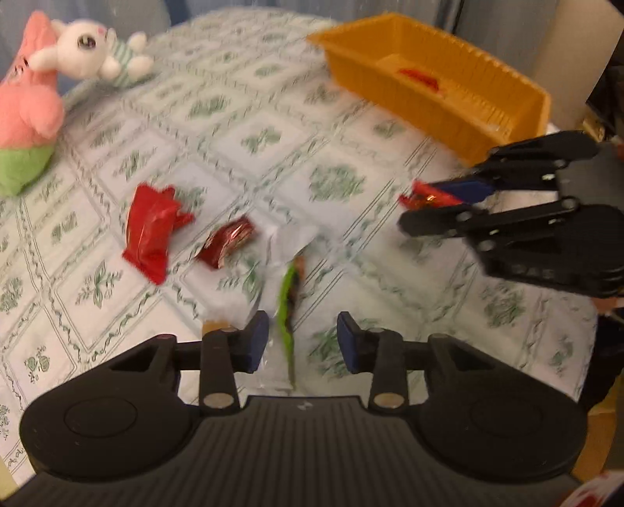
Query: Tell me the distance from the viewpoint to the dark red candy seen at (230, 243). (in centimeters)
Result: 20.1 centimeters.
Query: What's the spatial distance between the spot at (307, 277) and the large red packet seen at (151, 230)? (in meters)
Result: 0.115 meters.
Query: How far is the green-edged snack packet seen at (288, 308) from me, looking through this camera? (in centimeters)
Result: 18.8 centimeters.
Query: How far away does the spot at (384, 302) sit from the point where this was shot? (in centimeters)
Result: 19.6 centimeters.
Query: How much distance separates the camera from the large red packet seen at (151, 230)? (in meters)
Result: 0.184 meters.
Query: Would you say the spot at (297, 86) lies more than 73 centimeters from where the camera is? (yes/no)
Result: No.
